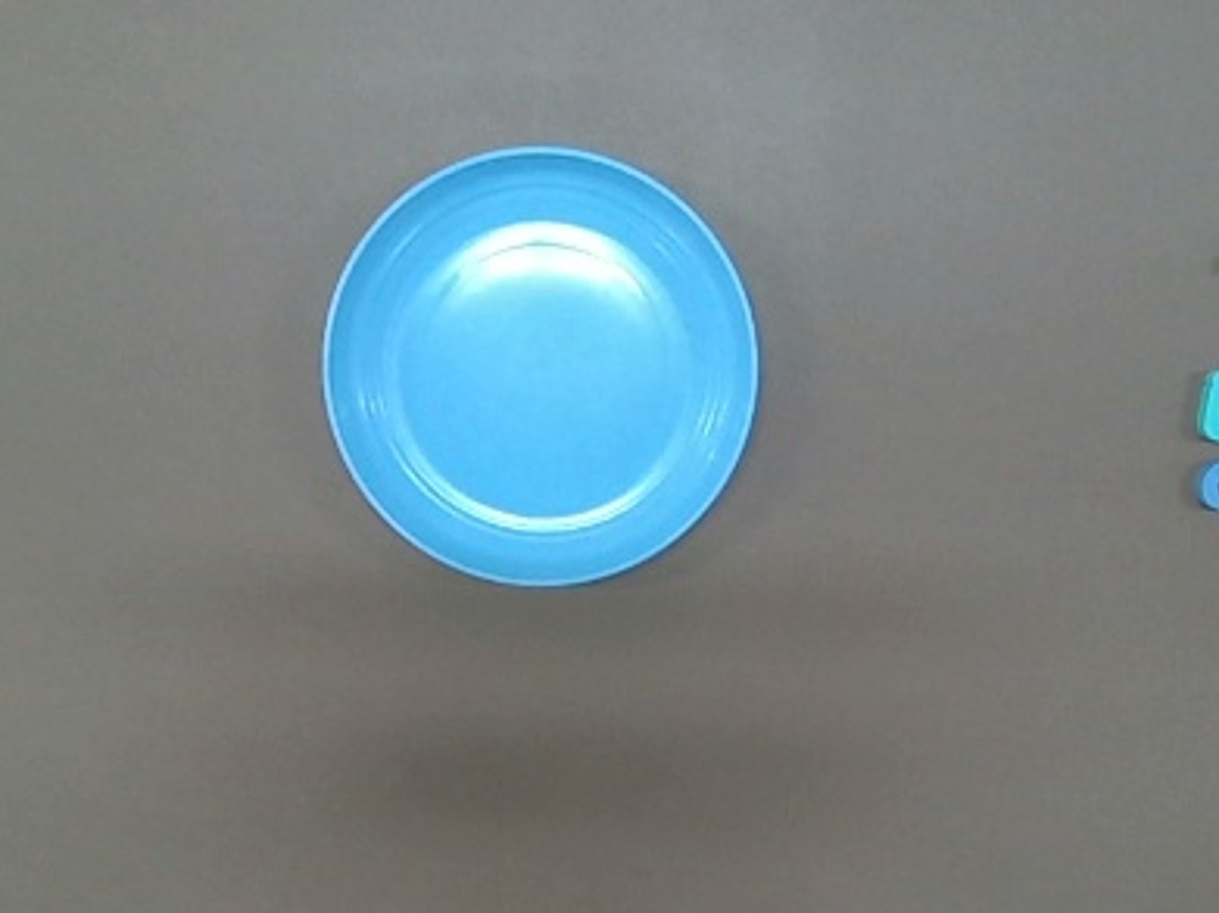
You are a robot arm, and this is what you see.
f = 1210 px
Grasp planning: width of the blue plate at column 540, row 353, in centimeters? The blue plate at column 540, row 353 is roughly 19.6 cm across.
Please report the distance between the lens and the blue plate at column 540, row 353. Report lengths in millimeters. Seen from the camera, the blue plate at column 540, row 353 lies at a depth of 563 mm.
